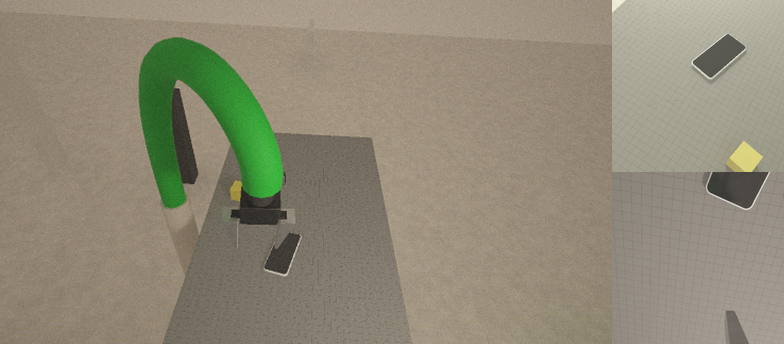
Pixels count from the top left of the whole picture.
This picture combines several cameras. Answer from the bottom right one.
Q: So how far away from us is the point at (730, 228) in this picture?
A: Roughly 29.1 cm.
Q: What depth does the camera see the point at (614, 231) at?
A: I'd say 32.1 cm.
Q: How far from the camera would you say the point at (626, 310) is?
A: Roughly 39.2 cm from the viewpoint.
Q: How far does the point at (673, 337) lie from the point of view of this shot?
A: About 40.8 cm from the camera.
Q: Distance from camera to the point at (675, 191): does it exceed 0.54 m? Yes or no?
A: no
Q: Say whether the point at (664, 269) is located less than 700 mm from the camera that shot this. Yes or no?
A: yes
